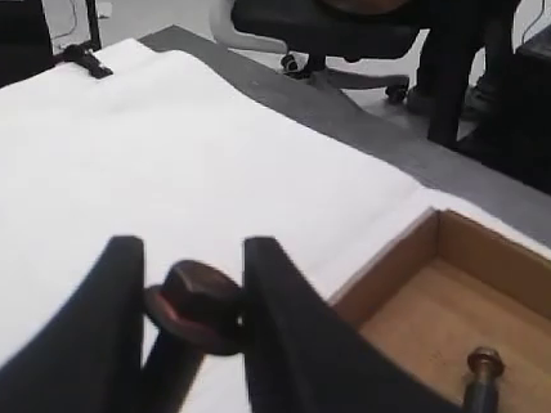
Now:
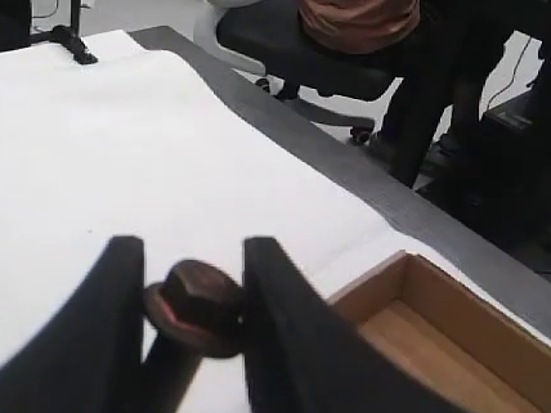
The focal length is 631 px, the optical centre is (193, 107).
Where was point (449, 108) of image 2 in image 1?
[482, 51]
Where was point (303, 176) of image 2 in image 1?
[326, 150]
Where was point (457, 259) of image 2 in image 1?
[492, 205]
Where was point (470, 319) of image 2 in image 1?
[509, 264]
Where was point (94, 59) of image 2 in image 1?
[109, 72]
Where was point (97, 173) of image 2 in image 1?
[125, 182]
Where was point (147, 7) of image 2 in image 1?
[162, 6]
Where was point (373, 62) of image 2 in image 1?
[396, 18]
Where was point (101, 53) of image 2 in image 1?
[114, 64]
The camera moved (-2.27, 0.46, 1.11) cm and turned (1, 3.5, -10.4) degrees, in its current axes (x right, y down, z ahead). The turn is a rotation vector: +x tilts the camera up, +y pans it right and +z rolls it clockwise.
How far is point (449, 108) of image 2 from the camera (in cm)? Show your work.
Match in image 1: (482, 51)
Lens distortion: small
Without the rotation = (482, 51) rotated by (-1, -3.5, 10.4) degrees = (441, 112)
Parallax in x = 441 - 449 = -8 px, too small to triangulate
Depth ≈ 176.9 cm
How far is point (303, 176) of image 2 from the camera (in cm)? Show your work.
Match in image 1: (326, 150)
Lens distortion: small
Without the rotation = (326, 150) rotated by (-1, -3.5, 10.4) degrees = (276, 180)
Parallax in x = 276 - 303 = -27 px
Pixels from centre = 276 - 193 = 83 px
Depth = (focal length * move right - pixels from centre * move ahead) / parallax = (631 * (-2.27) - 83 * 1.11) / (-27) = (-1432.37 - 92.13) / (-27) = -1524.5 / (-27) = 56.5 cm
